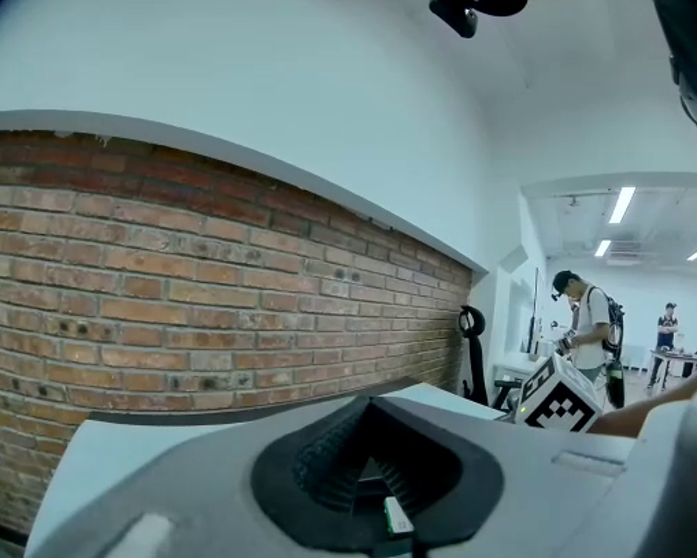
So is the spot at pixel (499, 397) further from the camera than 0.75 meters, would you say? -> yes
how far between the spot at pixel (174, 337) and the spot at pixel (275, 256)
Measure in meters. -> 0.341 meters
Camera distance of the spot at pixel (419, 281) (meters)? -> 0.976 meters
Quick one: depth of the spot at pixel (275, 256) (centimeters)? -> 58.1 centimeters
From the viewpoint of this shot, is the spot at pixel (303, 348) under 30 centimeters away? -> no
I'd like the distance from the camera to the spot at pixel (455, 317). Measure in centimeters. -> 121.2 centimeters
